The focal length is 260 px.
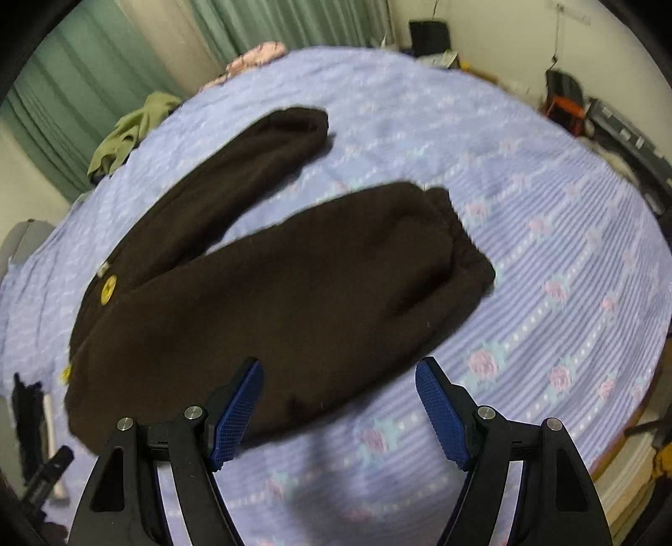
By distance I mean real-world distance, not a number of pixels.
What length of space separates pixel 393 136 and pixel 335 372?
282 millimetres

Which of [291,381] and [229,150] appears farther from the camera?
[229,150]

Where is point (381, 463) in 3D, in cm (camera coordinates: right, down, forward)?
(2.7, 11.4, 14.1)

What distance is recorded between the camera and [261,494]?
14.3cm

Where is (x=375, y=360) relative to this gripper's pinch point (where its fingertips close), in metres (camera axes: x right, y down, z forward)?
(0.020, 0.007, 0.023)

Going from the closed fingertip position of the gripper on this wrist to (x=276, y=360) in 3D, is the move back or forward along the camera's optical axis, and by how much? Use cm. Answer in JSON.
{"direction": "forward", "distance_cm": 3.0}

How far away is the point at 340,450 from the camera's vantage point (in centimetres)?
15.1

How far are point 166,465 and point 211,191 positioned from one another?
1.038 ft

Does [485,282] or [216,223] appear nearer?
[485,282]

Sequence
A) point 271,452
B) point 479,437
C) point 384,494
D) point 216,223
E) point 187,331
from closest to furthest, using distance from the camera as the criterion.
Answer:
point 479,437
point 384,494
point 271,452
point 187,331
point 216,223

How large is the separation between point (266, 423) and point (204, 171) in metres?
0.336

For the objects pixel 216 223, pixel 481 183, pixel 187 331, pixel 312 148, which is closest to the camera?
pixel 187 331

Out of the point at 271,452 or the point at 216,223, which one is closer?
the point at 271,452

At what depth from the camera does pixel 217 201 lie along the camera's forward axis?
26.8 cm

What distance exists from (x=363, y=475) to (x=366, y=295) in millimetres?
123

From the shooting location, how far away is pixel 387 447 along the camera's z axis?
0.144m

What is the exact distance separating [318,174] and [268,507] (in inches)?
12.60

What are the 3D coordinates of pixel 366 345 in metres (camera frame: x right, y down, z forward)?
(0.016, 0.033, 0.153)

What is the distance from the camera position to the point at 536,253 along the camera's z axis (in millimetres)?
172

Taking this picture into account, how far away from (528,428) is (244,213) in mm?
297

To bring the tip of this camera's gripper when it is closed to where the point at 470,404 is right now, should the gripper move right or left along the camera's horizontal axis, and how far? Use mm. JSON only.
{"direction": "right", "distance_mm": 44}

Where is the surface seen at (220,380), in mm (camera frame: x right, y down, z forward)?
(-86, 65, 164)

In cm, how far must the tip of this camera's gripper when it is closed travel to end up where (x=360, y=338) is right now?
2.8

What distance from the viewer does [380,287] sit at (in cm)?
16.2

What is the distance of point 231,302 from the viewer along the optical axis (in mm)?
181

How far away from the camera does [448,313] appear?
16.0 cm

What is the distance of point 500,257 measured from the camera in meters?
0.180
